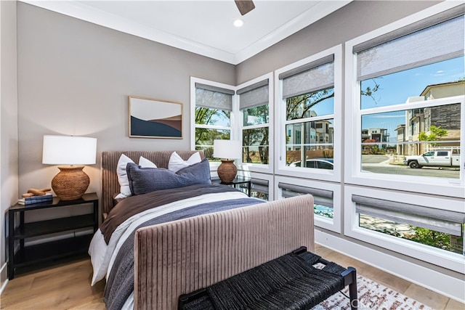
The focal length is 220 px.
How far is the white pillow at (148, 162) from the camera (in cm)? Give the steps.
Edge pixels: (139, 158), (157, 167)
Real size ≈ 25.4 cm
Size in pixels = √((157 - 139)² + (167 - 158)²) = 20 px
Distance = focal length · real size / size in pixels = 220 · 25.4 / 20 = 279.4 cm
